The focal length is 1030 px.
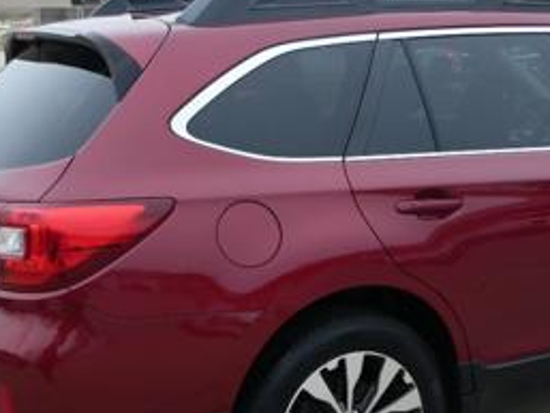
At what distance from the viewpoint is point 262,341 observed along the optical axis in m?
2.91

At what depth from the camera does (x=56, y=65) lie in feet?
11.1

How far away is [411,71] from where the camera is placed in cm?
333

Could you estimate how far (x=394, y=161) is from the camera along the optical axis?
10.4ft

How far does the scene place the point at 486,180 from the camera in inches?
129

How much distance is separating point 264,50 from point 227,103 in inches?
9.0

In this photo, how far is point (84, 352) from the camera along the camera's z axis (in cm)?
274

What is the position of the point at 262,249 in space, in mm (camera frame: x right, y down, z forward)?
(-34, 120, 2886)

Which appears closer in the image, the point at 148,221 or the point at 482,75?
the point at 148,221

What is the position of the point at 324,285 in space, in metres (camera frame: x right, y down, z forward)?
(0.14, 0.23, 2.97)

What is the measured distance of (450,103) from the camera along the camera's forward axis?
337cm

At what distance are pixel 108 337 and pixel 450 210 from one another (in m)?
1.14

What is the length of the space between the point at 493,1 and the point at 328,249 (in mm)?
1269

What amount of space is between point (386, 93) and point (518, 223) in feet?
2.03

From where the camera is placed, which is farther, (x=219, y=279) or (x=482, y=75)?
(x=482, y=75)

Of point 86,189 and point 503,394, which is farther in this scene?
point 503,394

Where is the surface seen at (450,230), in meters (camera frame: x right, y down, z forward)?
(0.55, 0.07, 3.20)

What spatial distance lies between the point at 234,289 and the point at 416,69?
1.01 m

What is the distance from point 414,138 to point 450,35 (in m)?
0.44

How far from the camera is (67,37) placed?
3348mm

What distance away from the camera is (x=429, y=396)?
326 centimetres
